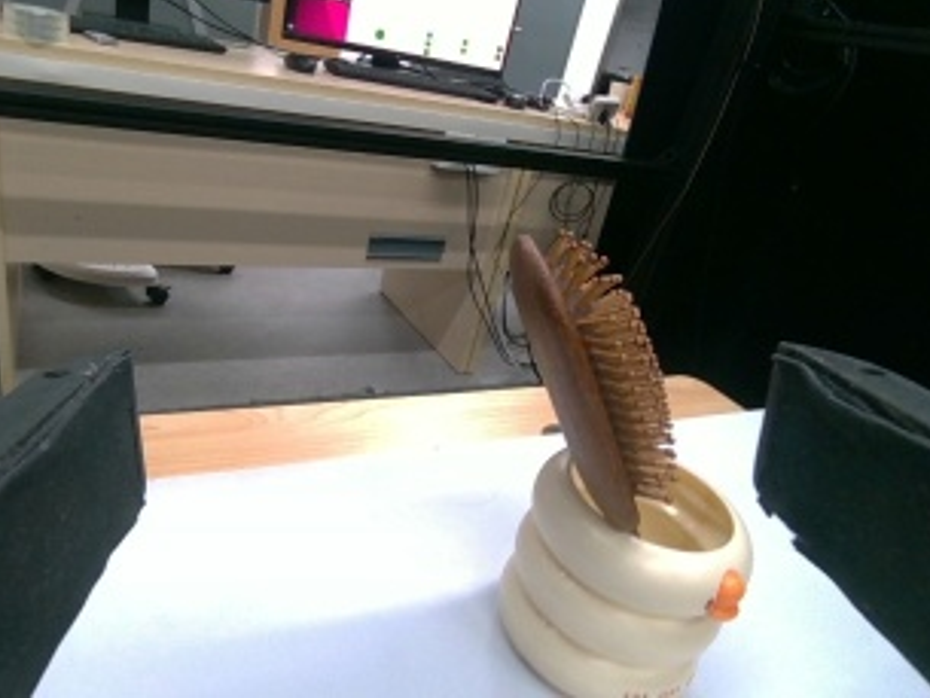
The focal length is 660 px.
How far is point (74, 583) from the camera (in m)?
0.08
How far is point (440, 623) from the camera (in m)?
0.35
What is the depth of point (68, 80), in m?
1.15
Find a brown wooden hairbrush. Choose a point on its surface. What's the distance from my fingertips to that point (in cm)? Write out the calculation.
Where the fingertips would meet: pixel (436, 376), depth ≈ 11.4 cm
Brown wooden hairbrush: pixel (586, 333), depth ≈ 24.1 cm
Ahead = object depth − fingertip depth = 24.1 − 11.4 = 12.7 cm
Right of the fingertips ≈ 6.6 cm
Down from the fingertips ≈ -0.7 cm
Total distance = √(ahead² + right² + down²) = √(12.7² + 6.6² + (-0.7)²) = 14.3 cm
